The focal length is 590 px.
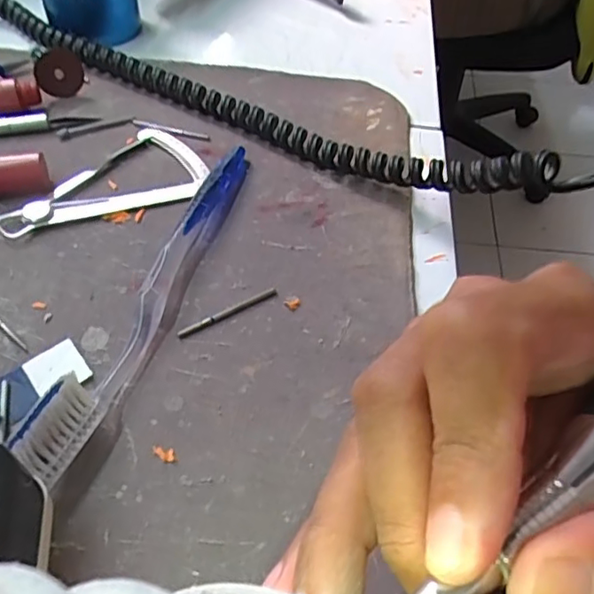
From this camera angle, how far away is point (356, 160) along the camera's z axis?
11.25 inches

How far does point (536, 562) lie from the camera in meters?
0.101

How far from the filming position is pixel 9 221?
26.8 centimetres

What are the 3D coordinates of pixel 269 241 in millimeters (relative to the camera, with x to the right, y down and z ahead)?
(-12, -25, 267)

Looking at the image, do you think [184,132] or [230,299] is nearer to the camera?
[230,299]

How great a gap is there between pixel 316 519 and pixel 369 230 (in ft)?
0.569

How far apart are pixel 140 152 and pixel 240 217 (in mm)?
71

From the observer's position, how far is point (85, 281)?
0.249 metres

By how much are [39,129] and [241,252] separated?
14.0 cm

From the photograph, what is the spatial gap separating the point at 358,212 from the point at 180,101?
0.422ft

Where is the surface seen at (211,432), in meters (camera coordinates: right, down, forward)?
(-0.030, 0.047, 0.207)

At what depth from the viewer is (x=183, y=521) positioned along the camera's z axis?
187mm

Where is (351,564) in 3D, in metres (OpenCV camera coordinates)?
(0.011, 0.052, 0.116)

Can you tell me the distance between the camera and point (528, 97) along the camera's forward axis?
64.84 inches

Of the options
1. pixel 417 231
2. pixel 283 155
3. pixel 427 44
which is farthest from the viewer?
pixel 427 44

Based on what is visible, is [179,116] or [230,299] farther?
[179,116]

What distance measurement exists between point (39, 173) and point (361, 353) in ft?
0.553

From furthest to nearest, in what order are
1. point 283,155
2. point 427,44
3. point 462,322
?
1. point 427,44
2. point 283,155
3. point 462,322

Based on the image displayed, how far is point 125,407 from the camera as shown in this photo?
0.696ft

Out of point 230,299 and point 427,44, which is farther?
point 427,44

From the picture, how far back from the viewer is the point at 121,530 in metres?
0.185

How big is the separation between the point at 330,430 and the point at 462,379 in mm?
106

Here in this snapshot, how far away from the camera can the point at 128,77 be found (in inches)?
13.66
